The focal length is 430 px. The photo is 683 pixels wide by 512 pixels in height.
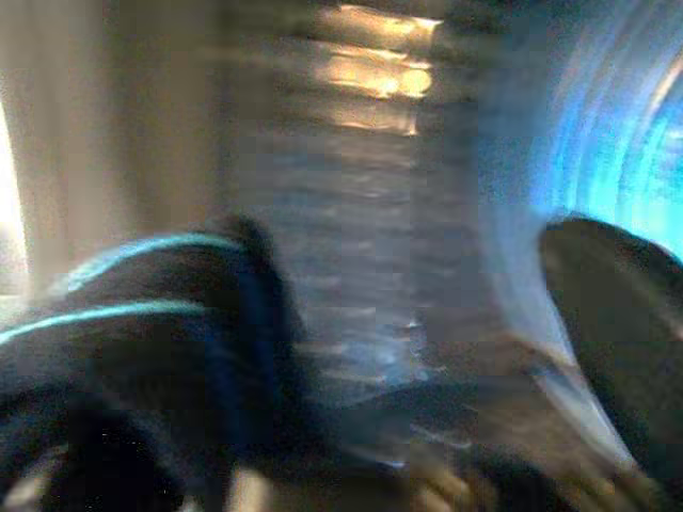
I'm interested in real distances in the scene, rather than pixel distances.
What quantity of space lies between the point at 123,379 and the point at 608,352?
0.08 meters

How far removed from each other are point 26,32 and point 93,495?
0.660ft

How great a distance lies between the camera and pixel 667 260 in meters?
0.07

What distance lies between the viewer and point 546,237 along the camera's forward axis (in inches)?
3.87

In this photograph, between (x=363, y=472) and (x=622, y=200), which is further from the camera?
(x=622, y=200)

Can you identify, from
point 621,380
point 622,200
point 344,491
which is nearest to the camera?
point 344,491

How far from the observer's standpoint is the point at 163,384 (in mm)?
62

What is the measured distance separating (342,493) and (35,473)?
1.54 inches

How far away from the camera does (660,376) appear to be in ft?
0.23

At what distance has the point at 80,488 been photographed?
2.16 inches

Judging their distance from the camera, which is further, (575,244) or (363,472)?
(575,244)

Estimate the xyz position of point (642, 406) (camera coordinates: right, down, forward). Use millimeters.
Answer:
(51, 27, 73)

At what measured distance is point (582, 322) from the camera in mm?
87

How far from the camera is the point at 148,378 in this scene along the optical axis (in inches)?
2.43

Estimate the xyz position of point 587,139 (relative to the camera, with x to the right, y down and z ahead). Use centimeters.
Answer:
(24.1, -11.0, 42.3)

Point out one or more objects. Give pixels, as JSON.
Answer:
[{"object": "dark cloth", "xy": [129, 309]}]

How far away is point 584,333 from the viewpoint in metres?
0.09
